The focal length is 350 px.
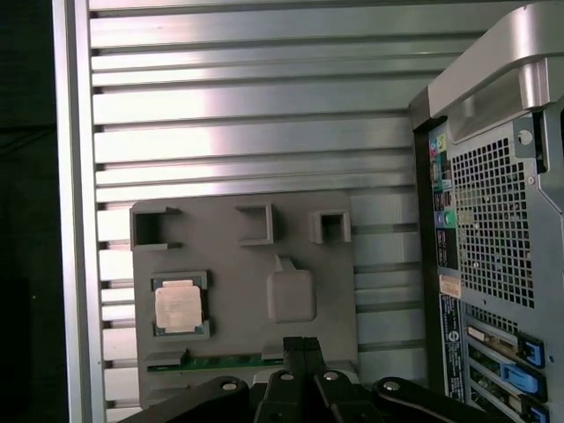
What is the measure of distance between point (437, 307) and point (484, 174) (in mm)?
145

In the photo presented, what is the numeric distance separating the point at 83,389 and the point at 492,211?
0.41 meters

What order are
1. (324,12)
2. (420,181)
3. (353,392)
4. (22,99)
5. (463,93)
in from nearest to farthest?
(353,392), (463,93), (420,181), (324,12), (22,99)

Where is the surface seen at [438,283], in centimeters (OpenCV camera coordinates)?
(15.4, 6.7, 34.0)

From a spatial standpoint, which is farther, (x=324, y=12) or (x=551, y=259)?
(x=324, y=12)

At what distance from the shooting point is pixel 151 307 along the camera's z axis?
0.34 metres

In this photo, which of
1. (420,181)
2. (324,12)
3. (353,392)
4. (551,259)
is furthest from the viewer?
(324,12)

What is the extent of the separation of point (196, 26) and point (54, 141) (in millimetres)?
1088

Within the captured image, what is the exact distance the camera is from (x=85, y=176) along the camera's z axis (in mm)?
355

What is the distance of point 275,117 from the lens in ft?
1.18

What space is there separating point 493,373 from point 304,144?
26.4cm

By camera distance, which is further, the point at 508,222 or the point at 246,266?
the point at 246,266

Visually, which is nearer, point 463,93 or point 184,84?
point 463,93

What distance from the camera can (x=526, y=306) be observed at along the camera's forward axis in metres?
0.22

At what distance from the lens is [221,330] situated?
0.35 meters

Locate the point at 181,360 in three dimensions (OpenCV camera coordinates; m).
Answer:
(-0.092, 0.136, 0.325)

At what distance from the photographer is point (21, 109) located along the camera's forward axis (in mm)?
1197

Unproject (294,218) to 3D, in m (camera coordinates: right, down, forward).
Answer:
(0.015, 0.004, 0.352)

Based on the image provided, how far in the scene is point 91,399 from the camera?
1.144 ft

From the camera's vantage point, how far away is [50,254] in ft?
3.87

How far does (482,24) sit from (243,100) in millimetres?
265

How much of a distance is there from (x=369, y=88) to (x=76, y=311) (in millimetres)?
376

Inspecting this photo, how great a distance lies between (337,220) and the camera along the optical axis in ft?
1.10
